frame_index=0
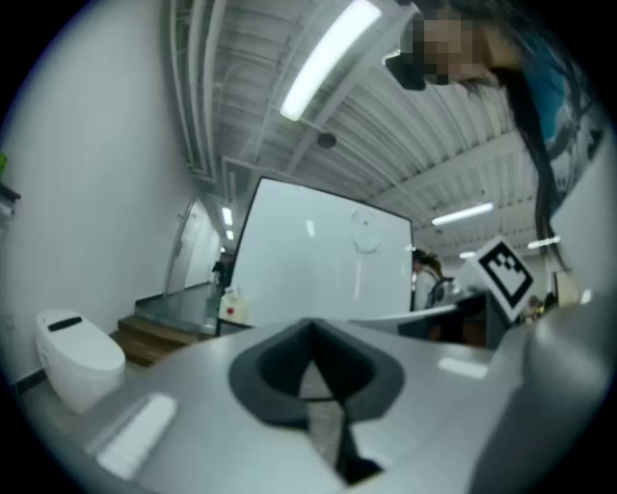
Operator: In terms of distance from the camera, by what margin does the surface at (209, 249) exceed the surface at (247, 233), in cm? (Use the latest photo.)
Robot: 388.8 cm
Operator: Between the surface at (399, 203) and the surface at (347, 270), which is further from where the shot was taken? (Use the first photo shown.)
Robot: the surface at (399, 203)
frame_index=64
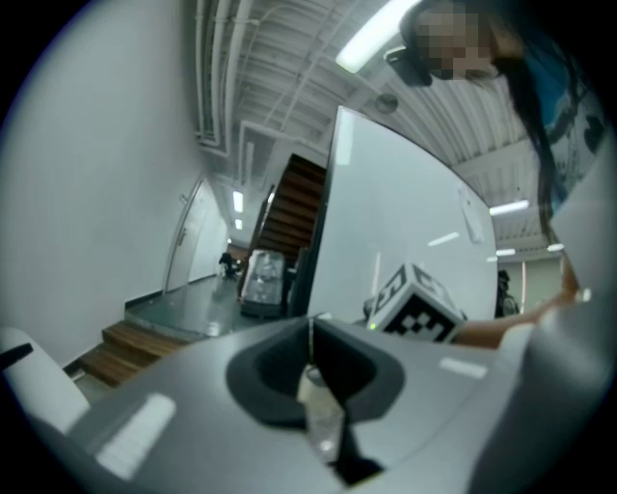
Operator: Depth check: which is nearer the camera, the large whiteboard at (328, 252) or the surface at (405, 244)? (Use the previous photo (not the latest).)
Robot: the large whiteboard at (328, 252)
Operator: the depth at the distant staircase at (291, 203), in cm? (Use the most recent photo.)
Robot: 278.4 cm
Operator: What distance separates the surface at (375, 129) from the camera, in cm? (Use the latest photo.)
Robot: 46.1 cm
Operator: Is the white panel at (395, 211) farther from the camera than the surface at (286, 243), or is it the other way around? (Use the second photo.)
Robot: the surface at (286, 243)
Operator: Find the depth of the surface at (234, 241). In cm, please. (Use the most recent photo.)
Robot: 383.7 cm
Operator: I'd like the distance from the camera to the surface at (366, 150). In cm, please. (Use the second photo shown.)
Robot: 42.3 cm
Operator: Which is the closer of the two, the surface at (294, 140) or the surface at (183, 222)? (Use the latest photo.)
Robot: the surface at (294, 140)
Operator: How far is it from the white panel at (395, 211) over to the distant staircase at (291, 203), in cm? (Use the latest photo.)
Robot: 258.1 cm
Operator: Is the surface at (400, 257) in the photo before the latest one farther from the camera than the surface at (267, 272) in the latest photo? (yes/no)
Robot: no
